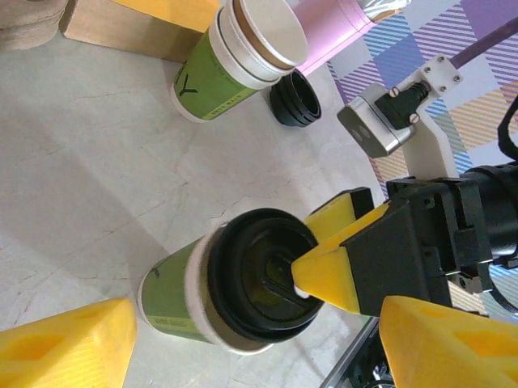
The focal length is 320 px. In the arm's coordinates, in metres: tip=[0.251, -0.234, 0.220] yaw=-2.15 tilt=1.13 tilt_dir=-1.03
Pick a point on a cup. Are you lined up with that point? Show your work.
Cup: pixel (174, 295)
Where the gripper would land if it went straight down: (63, 346)
Gap right in the picture: about 0.039 m
Gap up in the picture: about 0.029 m
Picture right, in the arm's axes = (cos(yaw), sin(yaw)) = (cos(-2.15), sin(-2.15)) = (-0.547, -0.837)
Picture up, in the arm's axes = (-sin(yaw), cos(yaw)) = (0.837, -0.547)
Move = gap right * picture right + gap up * picture up = 0.039 * (-0.547, -0.837) + 0.029 * (0.837, -0.547) = (0.003, -0.049) m
New position = tip + move = (0.251, -0.234) + (0.003, -0.049) = (0.254, -0.283) m
Length of the move = sqrt(0.003^2 + (-0.049)^2) = 0.049 m
Lined up (within 0.02 m)? 0.049 >= 0.02, so no
